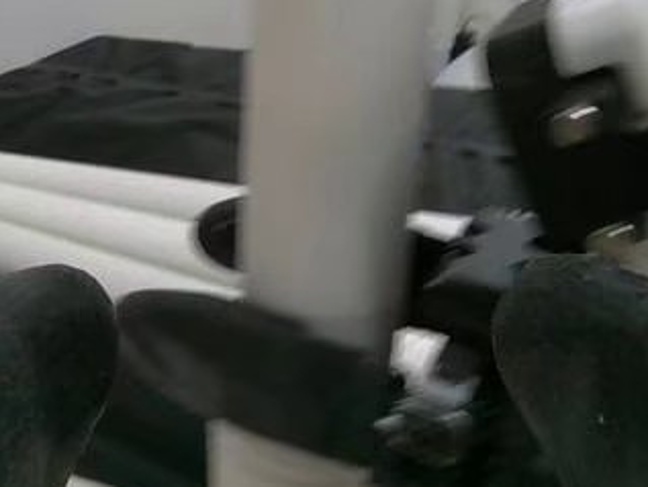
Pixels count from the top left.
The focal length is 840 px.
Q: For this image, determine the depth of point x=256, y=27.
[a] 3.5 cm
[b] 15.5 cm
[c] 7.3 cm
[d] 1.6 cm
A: b
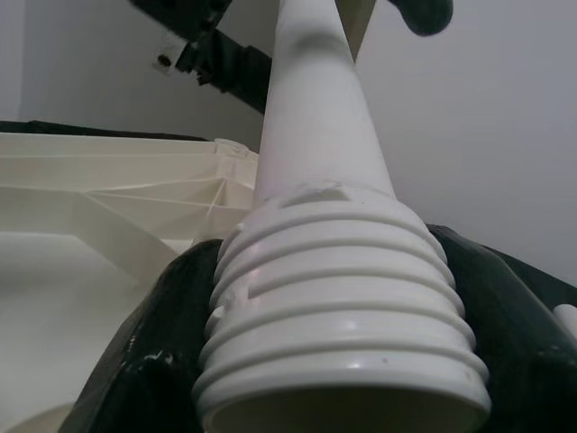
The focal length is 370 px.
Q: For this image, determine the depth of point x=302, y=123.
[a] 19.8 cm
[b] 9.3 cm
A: b
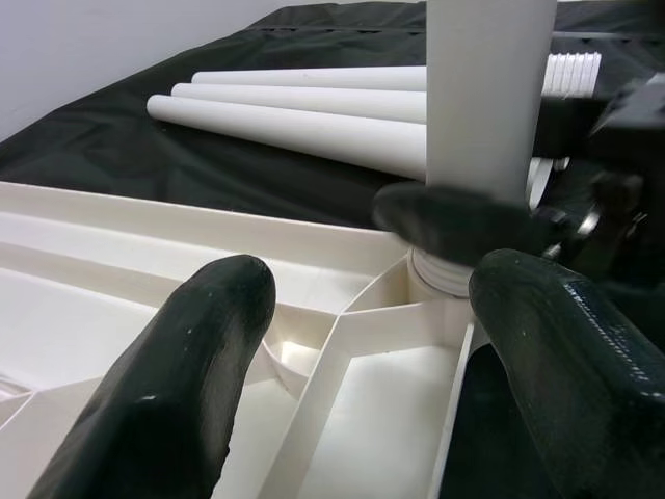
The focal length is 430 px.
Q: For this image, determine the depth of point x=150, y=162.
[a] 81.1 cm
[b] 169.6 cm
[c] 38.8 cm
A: c
